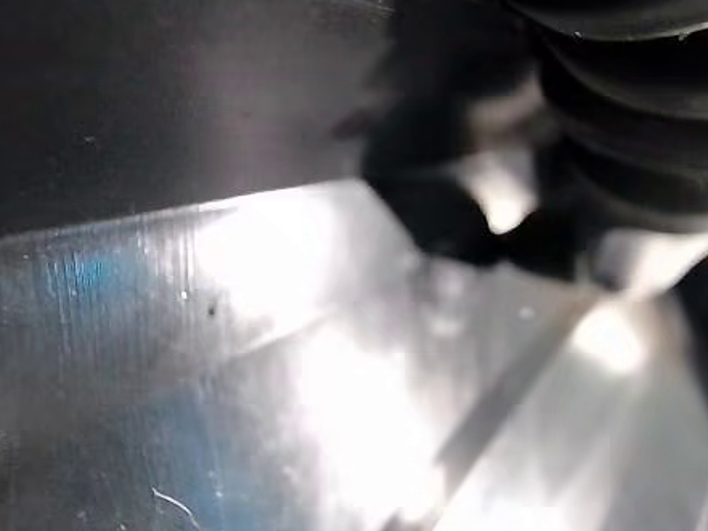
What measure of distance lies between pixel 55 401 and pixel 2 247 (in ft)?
0.074

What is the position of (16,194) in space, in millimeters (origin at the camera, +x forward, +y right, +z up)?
(63, -46, 10)

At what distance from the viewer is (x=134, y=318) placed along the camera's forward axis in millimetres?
72

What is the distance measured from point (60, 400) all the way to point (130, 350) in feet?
0.037

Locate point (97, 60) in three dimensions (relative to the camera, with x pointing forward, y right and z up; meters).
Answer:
(0.055, -0.030, 0.024)

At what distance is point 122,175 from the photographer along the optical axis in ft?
0.230

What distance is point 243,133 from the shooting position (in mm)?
75

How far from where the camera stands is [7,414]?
59 millimetres

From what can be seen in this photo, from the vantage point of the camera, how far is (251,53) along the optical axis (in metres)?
0.064

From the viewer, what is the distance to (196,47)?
60mm

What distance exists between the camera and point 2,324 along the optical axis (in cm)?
6.1

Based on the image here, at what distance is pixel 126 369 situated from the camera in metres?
0.069

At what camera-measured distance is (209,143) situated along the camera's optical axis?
0.241ft

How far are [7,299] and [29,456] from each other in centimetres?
2.1

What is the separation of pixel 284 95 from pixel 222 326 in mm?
38

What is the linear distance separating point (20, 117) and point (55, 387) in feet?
0.115

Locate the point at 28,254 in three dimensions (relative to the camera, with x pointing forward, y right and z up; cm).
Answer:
(6.5, -4.6, 0.2)
